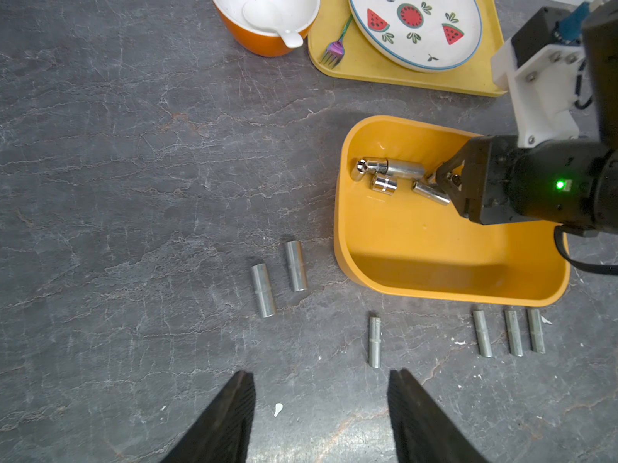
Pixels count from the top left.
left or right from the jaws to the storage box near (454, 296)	right
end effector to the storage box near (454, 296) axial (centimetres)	12
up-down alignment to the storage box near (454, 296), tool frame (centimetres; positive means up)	-6
